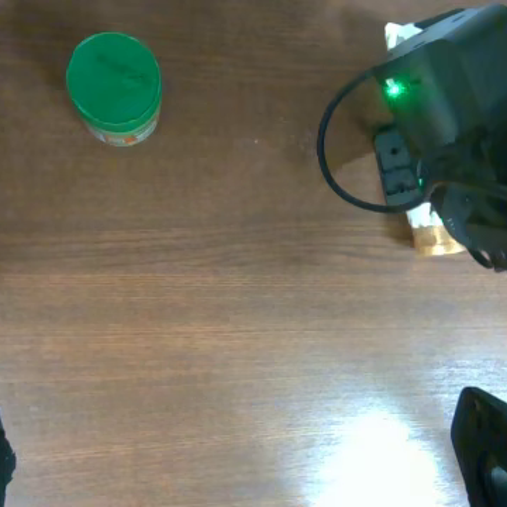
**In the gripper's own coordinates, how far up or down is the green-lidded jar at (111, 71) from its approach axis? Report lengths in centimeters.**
Go 4.7 centimeters up.

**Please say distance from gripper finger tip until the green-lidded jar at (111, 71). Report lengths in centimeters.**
29.2 centimeters from the fingertips.

